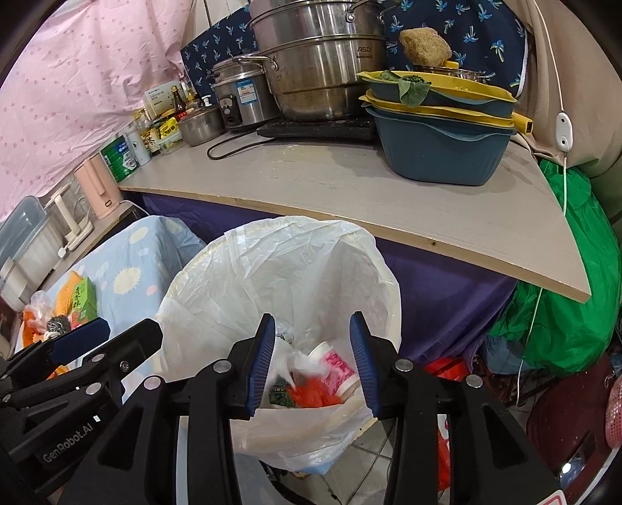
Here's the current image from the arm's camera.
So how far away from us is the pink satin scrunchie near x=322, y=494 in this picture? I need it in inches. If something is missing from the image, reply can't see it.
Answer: can't see it
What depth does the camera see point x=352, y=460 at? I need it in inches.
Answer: About 24.0 inches
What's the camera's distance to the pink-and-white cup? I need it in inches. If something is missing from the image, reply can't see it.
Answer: About 13.3 inches
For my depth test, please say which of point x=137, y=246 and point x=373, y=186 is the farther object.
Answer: Point x=137, y=246
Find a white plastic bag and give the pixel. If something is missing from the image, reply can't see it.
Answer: x=194, y=299
